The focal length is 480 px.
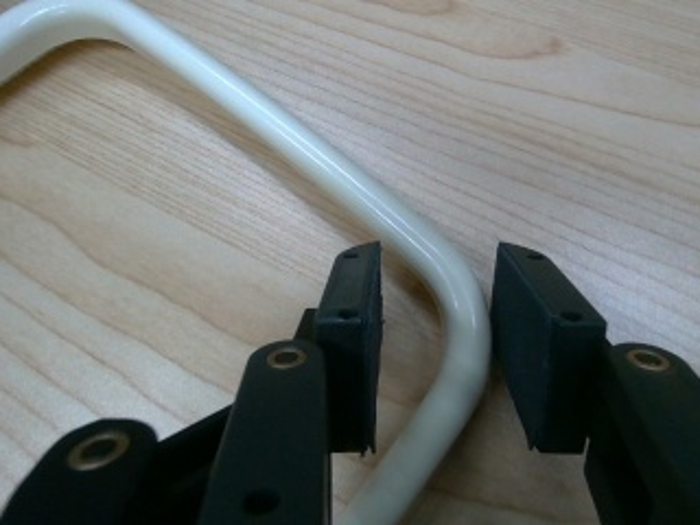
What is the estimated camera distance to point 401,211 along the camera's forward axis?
10.7 cm

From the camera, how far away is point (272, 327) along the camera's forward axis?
116 mm

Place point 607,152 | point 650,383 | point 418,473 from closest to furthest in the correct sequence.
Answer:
point 650,383 < point 418,473 < point 607,152

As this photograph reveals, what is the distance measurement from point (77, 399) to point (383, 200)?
0.09 m

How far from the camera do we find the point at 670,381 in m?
0.06

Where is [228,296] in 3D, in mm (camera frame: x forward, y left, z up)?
(120, 30, -8)

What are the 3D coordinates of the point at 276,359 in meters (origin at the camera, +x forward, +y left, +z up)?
(0.070, 0.010, -0.014)

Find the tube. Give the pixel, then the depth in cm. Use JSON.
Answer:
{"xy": [453, 296], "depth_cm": 8.8}

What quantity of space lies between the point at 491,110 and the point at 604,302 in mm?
59

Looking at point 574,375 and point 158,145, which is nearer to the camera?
point 574,375

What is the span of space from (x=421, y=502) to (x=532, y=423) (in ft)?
0.13

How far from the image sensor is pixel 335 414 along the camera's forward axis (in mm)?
75

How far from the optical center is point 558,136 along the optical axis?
123mm

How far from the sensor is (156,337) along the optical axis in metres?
0.12

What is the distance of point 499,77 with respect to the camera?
131 mm

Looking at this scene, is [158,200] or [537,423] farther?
[158,200]

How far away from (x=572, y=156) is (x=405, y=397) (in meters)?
0.08

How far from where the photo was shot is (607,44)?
130 mm
